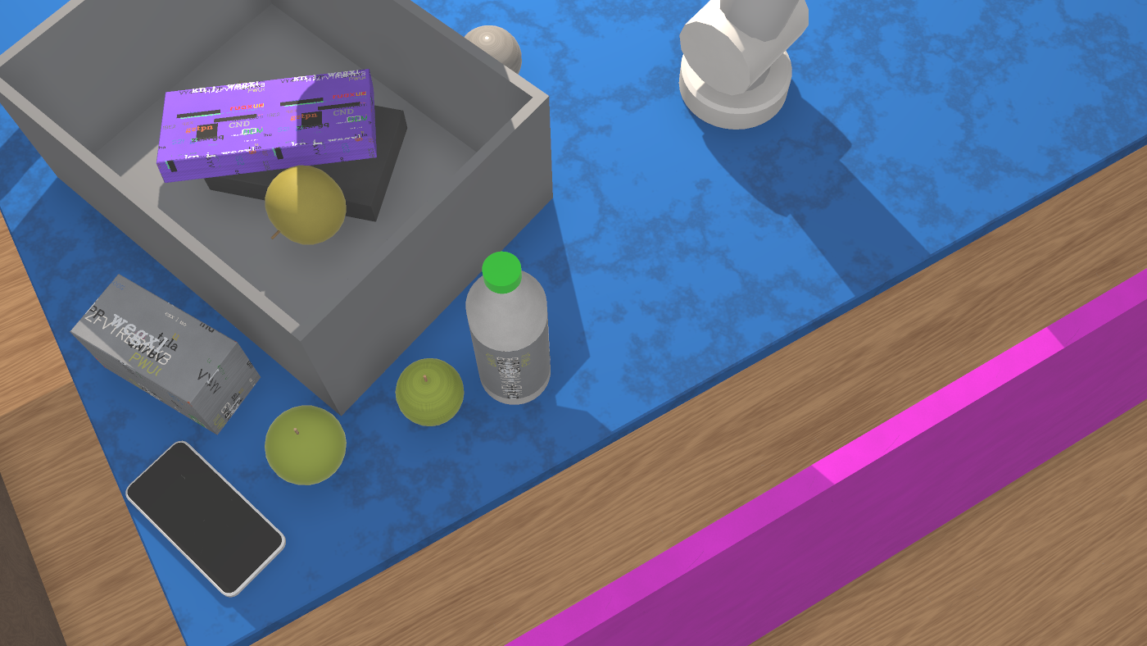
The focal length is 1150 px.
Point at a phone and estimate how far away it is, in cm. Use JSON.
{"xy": [206, 518], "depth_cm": 100.2}
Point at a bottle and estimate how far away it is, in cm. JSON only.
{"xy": [510, 330], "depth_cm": 91.5}
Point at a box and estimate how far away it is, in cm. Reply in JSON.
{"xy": [167, 353], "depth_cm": 98.6}
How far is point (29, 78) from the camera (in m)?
1.039
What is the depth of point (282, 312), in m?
0.905
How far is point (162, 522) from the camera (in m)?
1.000
